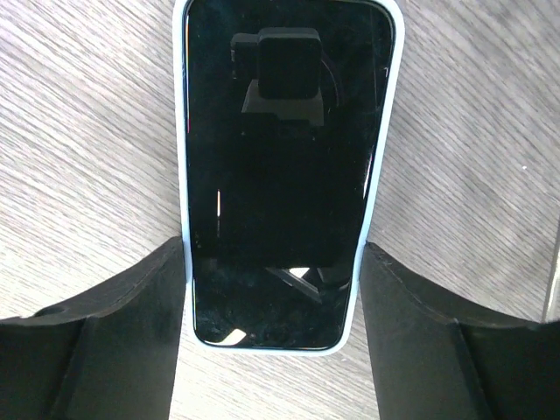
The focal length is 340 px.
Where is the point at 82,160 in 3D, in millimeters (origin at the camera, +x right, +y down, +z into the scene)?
(-80, -20, 136)

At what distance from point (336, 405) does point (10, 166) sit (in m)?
0.202

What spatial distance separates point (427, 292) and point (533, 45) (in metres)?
0.107

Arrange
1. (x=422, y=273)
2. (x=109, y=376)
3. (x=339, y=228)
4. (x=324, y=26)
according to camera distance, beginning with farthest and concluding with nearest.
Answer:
(x=422, y=273), (x=339, y=228), (x=324, y=26), (x=109, y=376)

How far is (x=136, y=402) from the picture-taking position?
0.295ft

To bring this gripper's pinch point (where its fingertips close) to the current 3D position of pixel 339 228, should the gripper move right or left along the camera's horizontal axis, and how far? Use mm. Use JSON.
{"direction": "right", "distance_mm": 27}

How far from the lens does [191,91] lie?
0.392 feet

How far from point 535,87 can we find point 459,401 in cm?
12.4

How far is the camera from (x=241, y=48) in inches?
4.50

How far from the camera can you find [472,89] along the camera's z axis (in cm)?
13.2

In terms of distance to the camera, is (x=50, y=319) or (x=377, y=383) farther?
(x=377, y=383)

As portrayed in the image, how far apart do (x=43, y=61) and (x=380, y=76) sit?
4.74 inches

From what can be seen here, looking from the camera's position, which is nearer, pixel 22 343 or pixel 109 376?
pixel 22 343

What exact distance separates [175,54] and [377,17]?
0.069m

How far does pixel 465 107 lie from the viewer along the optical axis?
134mm

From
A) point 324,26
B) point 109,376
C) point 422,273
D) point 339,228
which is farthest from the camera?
point 422,273

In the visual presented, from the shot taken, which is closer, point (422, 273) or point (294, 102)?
point (294, 102)

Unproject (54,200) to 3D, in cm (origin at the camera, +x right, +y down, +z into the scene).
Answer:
(-9.5, -0.4, 14.2)

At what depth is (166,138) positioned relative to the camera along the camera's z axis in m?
0.134

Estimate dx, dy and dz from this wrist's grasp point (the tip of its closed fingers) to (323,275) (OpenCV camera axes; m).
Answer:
(0.021, 0.011, 0.000)

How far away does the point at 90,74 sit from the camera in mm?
124

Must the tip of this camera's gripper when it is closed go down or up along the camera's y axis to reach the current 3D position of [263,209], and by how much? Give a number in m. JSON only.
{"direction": "up", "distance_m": 0.018}

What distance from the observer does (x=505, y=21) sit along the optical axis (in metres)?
0.123

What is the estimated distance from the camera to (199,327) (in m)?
0.159

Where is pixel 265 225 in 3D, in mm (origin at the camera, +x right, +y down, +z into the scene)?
(-6, 6, 139)

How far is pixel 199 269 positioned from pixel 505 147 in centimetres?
13.8

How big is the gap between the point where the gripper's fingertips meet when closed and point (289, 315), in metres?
0.032
